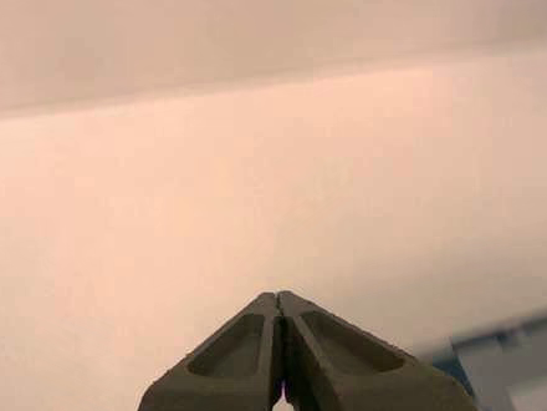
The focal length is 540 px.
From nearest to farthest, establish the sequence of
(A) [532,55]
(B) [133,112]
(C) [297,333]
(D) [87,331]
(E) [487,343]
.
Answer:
(C) [297,333]
(E) [487,343]
(D) [87,331]
(B) [133,112]
(A) [532,55]

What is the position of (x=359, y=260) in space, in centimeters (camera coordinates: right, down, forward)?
(8.4, 5.5, 53.9)

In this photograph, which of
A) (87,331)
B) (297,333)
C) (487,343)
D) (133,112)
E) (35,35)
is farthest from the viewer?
(133,112)

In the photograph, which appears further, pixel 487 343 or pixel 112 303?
pixel 112 303

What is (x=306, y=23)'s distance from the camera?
24.09 inches

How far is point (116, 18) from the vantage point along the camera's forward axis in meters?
0.541

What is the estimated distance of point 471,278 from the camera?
0.540m

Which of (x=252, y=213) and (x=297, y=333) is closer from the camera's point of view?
(x=297, y=333)

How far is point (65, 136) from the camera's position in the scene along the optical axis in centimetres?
59.0

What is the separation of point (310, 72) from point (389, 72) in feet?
0.329

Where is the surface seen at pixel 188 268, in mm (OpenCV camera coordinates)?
(-83, 61, 517)

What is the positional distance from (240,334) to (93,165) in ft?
1.664

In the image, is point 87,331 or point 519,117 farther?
point 519,117

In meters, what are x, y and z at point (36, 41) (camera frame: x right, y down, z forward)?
(-0.241, -0.167, 0.537)

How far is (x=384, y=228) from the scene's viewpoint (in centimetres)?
56.2

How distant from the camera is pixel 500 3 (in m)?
0.669

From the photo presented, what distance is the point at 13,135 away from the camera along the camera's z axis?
1.919ft

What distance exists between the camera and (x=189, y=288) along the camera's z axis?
506mm

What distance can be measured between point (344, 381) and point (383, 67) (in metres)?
0.649

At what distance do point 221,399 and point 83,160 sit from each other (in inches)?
21.17

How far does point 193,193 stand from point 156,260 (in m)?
0.086

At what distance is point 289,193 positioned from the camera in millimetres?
575

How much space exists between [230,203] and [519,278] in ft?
0.976
